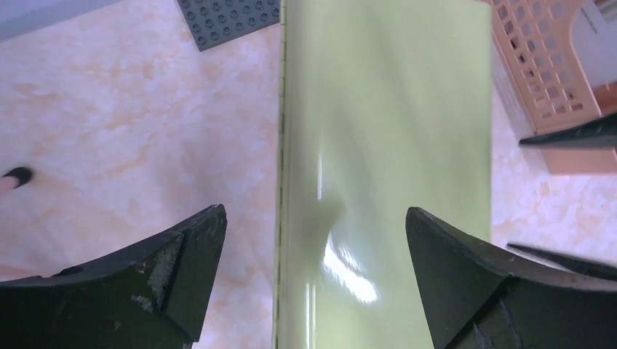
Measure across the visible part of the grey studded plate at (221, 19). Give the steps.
Physical size ~ 9.6 cm
Edge pixels: (188, 25), (270, 25)
Size in the image = 270 - 188 = 82 px
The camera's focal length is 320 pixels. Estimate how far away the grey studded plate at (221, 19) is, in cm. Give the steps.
Distance from the camera = focal length * physical size / size in the image = 320 * 9.6 / 82 = 37.5 cm
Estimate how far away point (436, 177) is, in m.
0.210
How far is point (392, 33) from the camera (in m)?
0.204
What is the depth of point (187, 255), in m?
0.106
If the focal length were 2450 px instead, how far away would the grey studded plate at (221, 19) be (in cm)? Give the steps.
Distance from the camera = focal length * physical size / size in the image = 2450 * 9.6 / 82 = 286.8 cm
